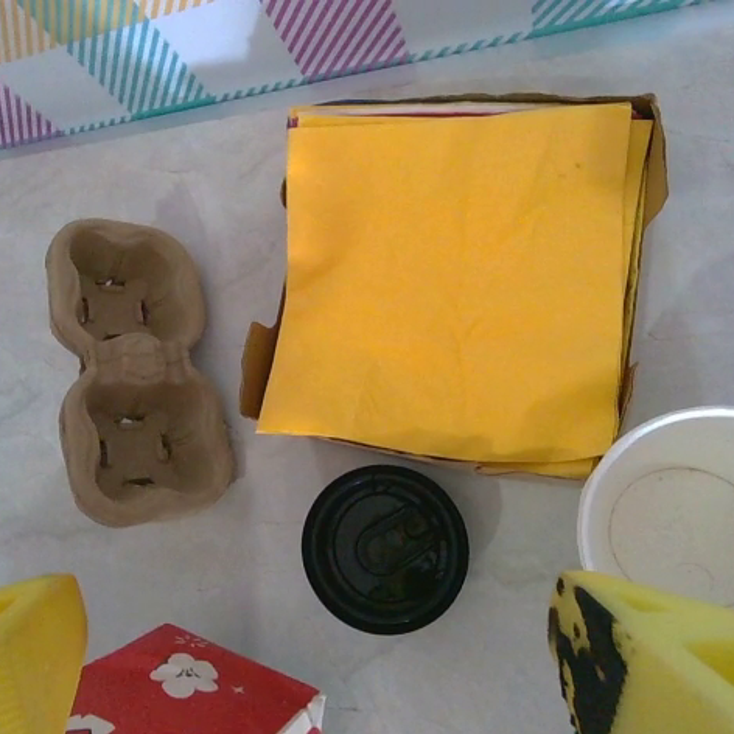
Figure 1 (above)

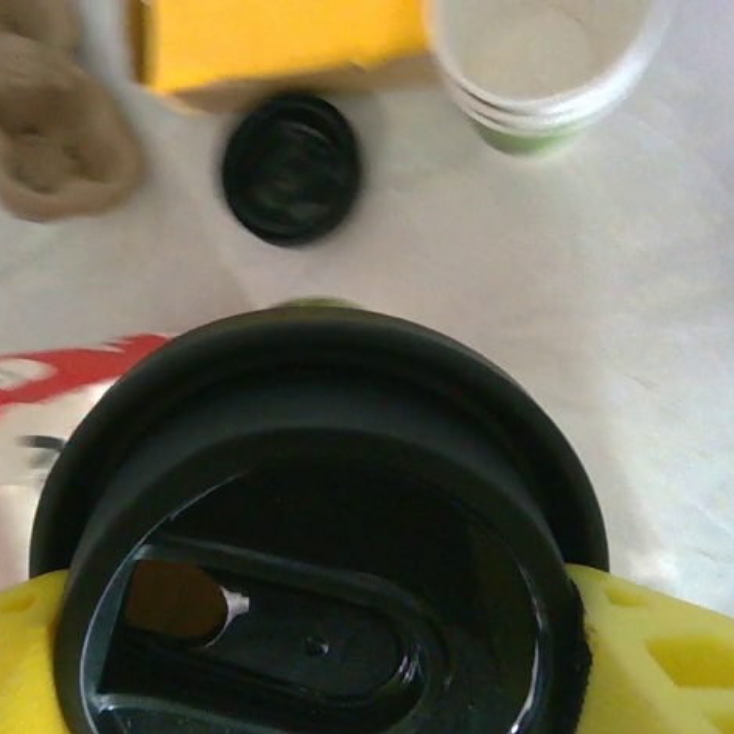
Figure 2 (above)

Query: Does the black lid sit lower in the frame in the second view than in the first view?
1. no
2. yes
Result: 1
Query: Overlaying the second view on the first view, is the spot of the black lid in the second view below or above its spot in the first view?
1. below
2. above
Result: 2
